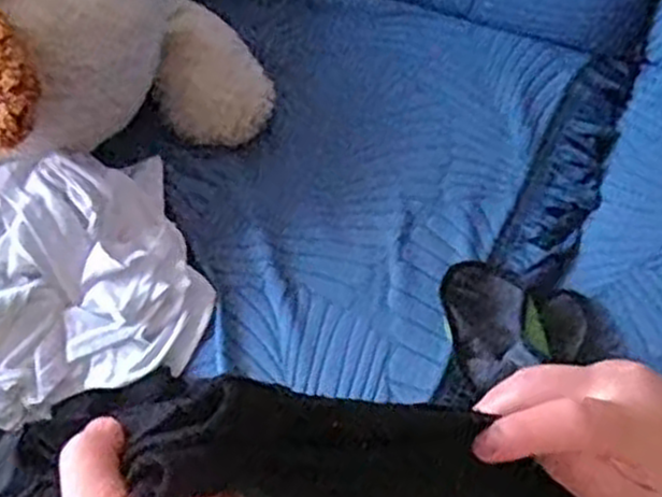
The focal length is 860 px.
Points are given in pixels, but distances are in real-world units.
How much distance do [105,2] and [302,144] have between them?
0.790ft

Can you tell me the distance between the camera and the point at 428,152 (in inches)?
34.01

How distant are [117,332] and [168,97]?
261mm

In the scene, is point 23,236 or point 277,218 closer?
point 23,236

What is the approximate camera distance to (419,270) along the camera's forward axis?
30.56 inches

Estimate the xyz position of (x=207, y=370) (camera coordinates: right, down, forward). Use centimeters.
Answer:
(-10.2, 10.2, 71.4)

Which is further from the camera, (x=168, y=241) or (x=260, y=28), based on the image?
(x=260, y=28)

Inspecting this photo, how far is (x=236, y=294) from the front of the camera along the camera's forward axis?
0.759m

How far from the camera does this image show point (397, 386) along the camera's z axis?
0.713 metres

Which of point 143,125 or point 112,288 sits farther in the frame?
point 143,125

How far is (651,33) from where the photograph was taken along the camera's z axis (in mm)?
952

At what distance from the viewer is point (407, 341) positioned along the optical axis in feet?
2.412

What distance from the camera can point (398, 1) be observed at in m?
0.968

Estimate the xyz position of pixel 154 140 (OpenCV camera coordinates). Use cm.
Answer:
(-17.7, -10.8, 85.9)

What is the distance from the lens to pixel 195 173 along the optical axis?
0.841 meters

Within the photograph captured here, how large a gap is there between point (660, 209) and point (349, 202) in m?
0.297

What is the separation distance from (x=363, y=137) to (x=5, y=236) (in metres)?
0.363

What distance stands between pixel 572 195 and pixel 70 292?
19.24 inches

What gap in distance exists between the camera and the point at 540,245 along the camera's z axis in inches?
31.97

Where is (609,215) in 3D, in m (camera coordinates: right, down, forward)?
(0.267, -0.031, 0.836)

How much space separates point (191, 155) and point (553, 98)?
387 millimetres

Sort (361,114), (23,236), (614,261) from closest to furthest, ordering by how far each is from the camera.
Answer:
(23,236), (614,261), (361,114)

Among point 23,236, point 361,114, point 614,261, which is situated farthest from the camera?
point 361,114
